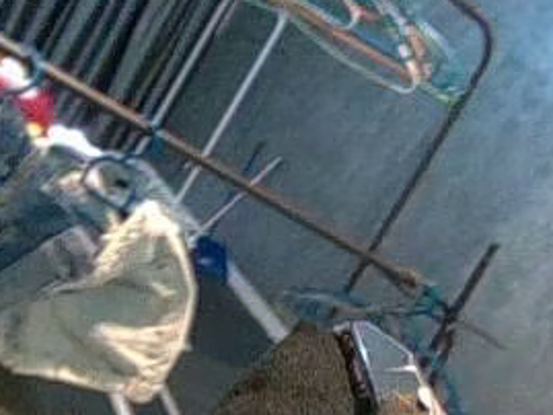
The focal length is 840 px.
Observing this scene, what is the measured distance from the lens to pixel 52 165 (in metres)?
0.974

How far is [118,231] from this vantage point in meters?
1.052

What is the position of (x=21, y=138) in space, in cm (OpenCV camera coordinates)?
(-29.6, -8.0, 96.0)

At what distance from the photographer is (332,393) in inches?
3.28

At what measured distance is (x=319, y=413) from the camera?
7.9 centimetres

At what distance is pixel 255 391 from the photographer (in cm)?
8.4

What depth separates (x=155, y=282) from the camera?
1073 millimetres

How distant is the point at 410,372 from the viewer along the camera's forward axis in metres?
0.094

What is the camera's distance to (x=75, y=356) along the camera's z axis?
104.4 cm

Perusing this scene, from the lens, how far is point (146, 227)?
3.472ft
